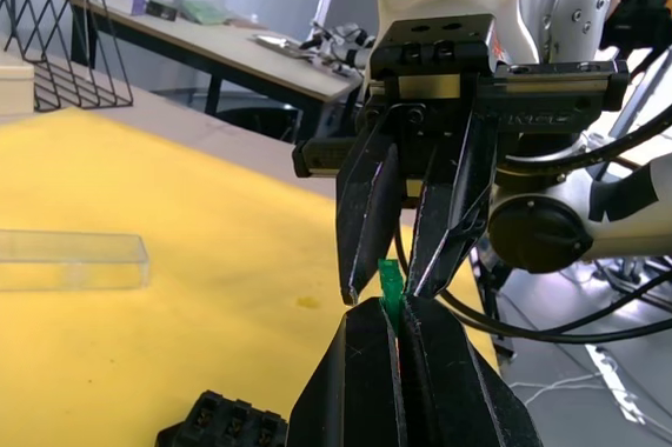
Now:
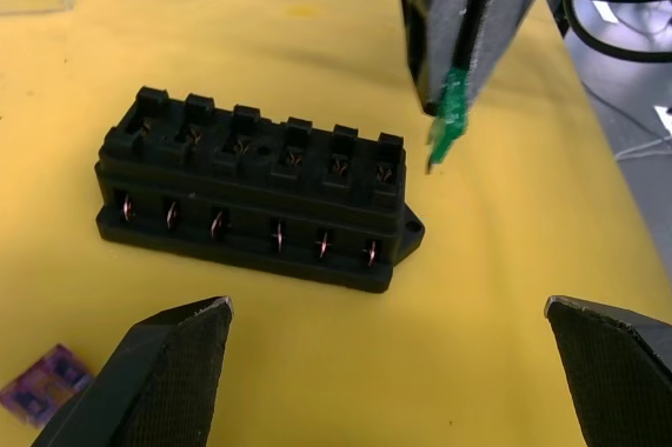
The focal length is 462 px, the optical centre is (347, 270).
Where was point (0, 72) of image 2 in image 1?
[93, 339]
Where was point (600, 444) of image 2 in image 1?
on the gripper
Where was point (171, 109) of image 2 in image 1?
[222, 407]
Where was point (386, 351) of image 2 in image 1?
out of view
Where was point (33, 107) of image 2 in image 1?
[113, 373]
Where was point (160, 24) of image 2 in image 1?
[206, 305]
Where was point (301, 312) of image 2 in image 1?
out of view
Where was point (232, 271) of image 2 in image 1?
out of view
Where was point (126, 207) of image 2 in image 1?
out of view
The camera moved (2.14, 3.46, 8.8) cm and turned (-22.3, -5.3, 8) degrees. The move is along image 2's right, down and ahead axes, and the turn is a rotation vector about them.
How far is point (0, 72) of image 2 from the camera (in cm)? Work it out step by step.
Same point in image 1: (93, 339)
Lens distortion: small
Corrected for the turn = (93, 339) rotated by (22.3, 5.3, -8) degrees = (144, 189)
Disparity in x = 144 - 0 = 144 px
Pixels from centre = 144 - 347 = -203 px
Depth = (focal length * move right - pixels from centre * move ahead) / disparity = (462 * 2.14 - (-203) * 8.8) / 144 = (988.68 - (-1786.4)) / 144 = 2775.08 / 144 = 19.3 cm
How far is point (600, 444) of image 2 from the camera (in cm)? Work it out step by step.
Same point in image 1: it moves with the camera, so can't triangulate
Depth: about 8.2 cm
